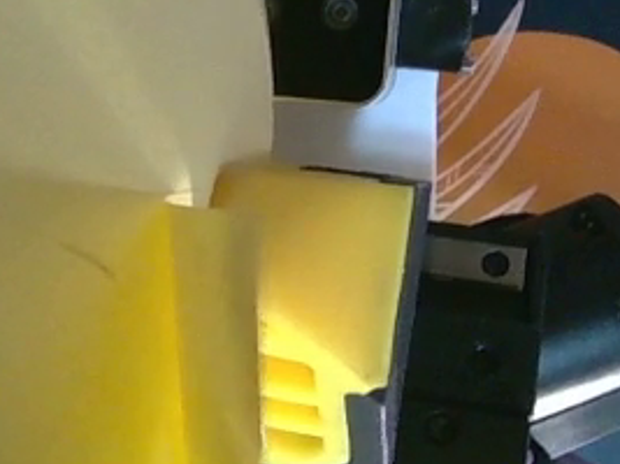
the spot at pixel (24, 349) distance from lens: 7.2 centimeters
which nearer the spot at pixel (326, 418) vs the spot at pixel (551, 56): The spot at pixel (326, 418)
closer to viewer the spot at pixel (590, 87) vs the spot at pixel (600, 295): The spot at pixel (600, 295)
